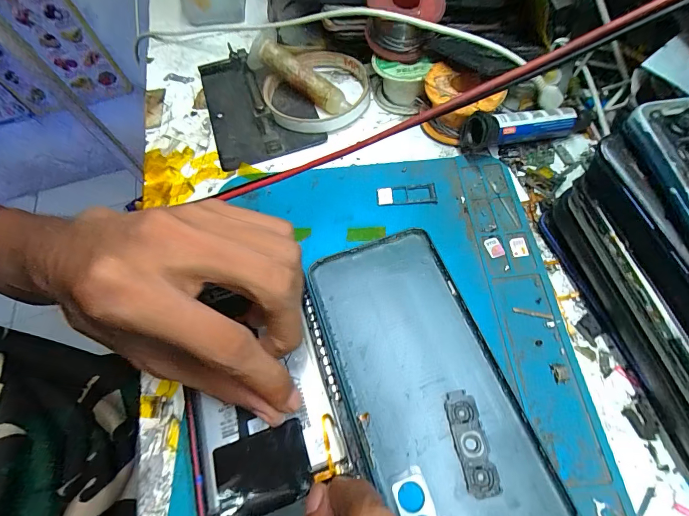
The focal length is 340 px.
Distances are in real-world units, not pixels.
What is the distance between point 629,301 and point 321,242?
6.29 inches

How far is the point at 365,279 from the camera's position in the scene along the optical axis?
19.6 centimetres

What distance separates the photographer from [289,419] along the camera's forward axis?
157 mm

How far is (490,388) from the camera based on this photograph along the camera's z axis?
0.161 meters

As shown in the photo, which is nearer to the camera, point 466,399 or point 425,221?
point 466,399

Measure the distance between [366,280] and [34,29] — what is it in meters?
1.565

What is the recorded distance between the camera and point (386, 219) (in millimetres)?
214

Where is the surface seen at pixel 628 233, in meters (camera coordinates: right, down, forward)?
(0.123, -0.010, 0.138)

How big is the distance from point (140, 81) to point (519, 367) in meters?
1.547

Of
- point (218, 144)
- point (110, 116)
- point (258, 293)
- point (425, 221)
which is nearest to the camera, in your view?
point (258, 293)

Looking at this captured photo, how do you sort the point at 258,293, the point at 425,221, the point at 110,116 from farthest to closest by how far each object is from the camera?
the point at 110,116 > the point at 425,221 > the point at 258,293

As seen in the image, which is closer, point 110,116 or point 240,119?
point 240,119

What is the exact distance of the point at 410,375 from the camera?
6.62 inches

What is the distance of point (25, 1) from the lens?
42.57 inches

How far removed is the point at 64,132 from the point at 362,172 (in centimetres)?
167.2

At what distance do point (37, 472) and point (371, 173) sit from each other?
295 mm

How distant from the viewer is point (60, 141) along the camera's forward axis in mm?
1424

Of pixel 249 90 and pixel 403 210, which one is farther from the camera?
pixel 249 90

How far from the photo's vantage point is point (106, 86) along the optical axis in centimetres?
130.9

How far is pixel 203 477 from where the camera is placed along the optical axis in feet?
0.496

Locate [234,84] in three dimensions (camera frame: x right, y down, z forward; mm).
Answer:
(-92, -147, 292)

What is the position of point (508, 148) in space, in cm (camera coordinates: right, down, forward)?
(11.3, -7.5, 22.5)

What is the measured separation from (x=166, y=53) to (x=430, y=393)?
37.6 centimetres
